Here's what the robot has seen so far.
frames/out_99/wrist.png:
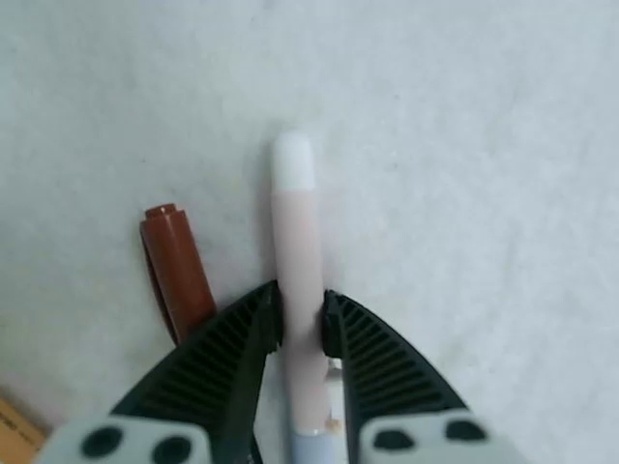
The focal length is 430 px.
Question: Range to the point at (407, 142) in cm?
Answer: 13.2 cm

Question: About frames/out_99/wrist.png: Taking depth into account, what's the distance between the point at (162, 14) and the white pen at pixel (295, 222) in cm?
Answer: 6.9 cm

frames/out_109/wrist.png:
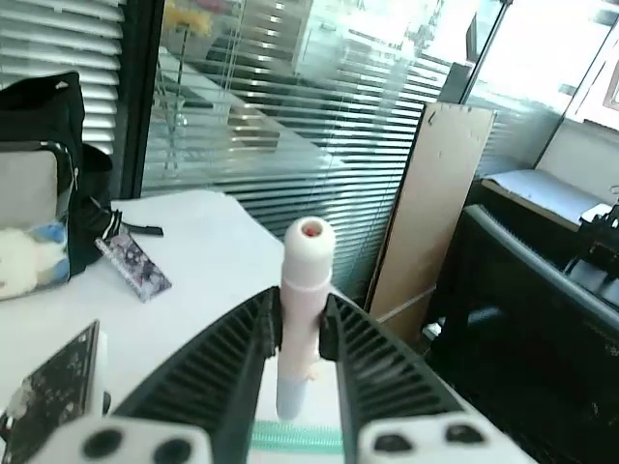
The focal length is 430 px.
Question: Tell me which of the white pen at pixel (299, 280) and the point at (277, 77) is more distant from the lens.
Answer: the point at (277, 77)

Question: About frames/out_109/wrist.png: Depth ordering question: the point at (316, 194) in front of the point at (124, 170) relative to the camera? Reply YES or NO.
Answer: NO

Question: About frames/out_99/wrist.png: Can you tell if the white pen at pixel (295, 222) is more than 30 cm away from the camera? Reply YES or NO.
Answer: NO

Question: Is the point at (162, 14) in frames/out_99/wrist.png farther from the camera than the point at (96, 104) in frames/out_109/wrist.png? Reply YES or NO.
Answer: NO

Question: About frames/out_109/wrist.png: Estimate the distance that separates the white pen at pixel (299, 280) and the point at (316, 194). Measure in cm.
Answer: 94.3 cm

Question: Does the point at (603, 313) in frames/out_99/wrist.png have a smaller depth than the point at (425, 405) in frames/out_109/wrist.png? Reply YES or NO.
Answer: NO

